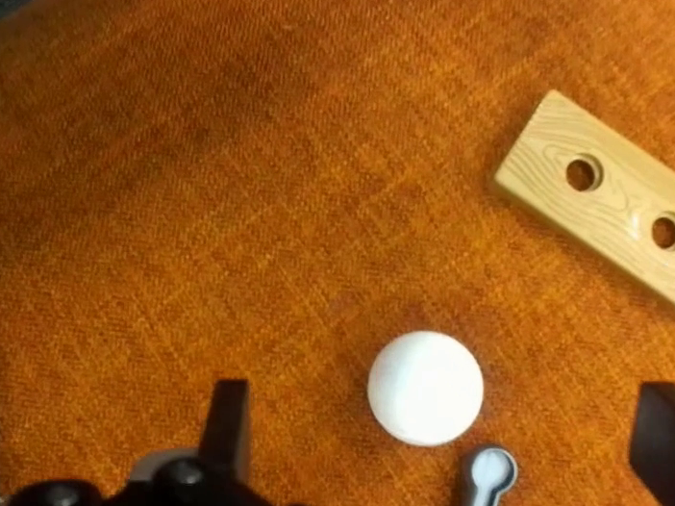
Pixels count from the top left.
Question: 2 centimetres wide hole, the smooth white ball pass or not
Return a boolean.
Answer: false

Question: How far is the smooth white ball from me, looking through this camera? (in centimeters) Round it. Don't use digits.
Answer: twenty-three centimetres

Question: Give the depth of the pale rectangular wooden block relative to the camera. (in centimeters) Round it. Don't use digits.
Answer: twenty-five centimetres

